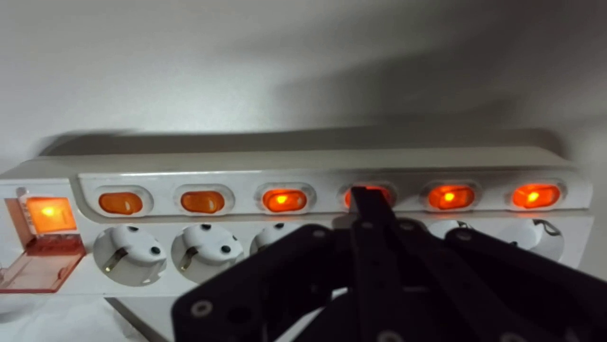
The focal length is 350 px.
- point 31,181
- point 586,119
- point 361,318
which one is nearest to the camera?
point 361,318

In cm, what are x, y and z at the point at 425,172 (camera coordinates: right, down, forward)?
(5.9, 0.0, 17.1)

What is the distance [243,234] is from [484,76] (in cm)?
15.4

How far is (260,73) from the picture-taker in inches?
7.34

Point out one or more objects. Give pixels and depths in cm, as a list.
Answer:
- white power strip (303, 160): 18.3 cm
- larger lit square switch (50, 215): 18.3 cm

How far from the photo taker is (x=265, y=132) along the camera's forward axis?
19.9 centimetres

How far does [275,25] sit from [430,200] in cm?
11.8

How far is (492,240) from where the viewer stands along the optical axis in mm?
119

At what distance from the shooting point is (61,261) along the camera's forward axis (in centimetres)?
18.2

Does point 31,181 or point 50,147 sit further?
point 50,147

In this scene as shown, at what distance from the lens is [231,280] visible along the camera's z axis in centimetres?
9.5

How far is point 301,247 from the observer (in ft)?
0.368

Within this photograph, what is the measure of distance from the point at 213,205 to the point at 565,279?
5.68 inches

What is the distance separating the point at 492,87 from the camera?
0.188 meters

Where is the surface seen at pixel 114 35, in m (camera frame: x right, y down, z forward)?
(-0.098, -0.071, 0.180)

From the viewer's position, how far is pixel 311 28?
17.7 centimetres

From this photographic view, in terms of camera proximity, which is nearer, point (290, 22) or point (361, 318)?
point (361, 318)

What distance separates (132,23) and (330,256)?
154 mm
